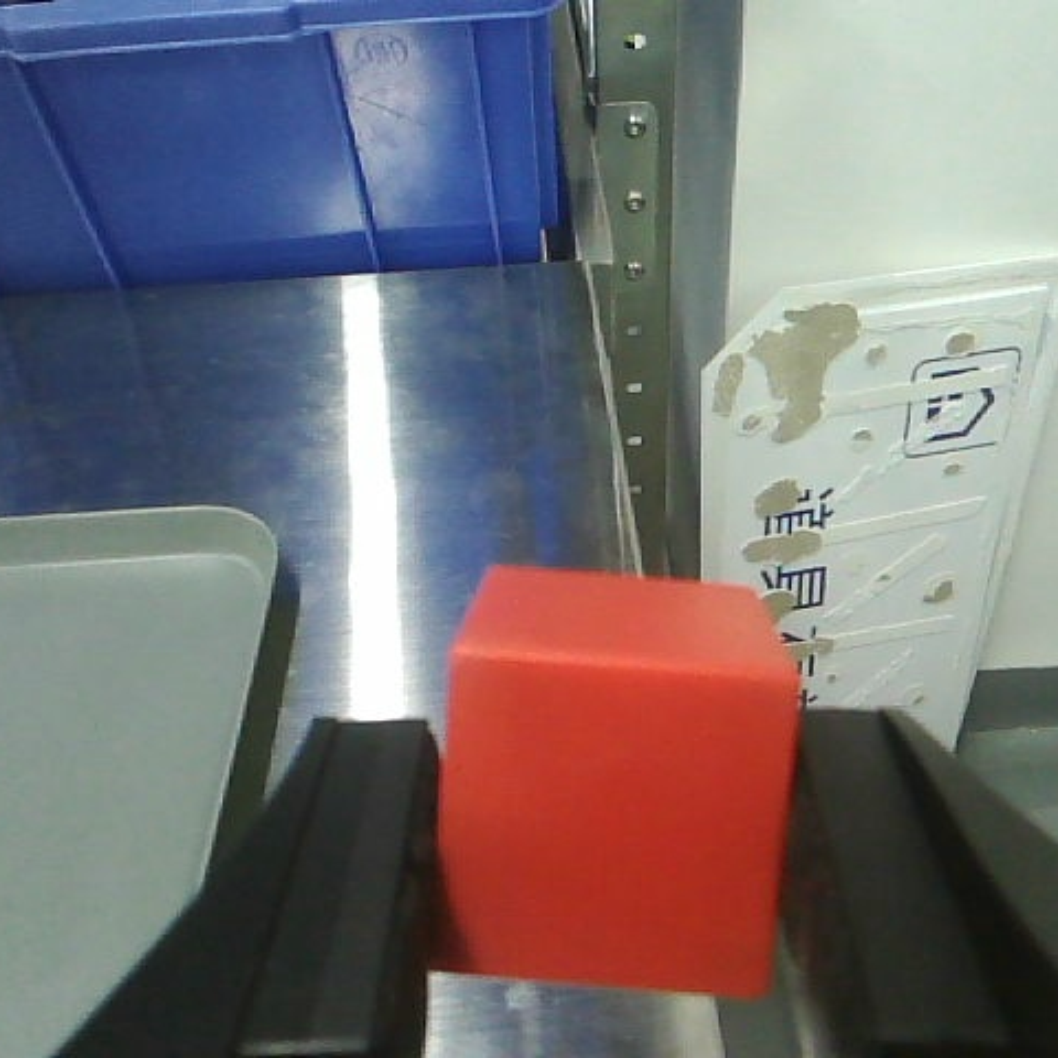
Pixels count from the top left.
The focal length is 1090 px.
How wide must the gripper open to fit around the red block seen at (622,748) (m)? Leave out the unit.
0.031

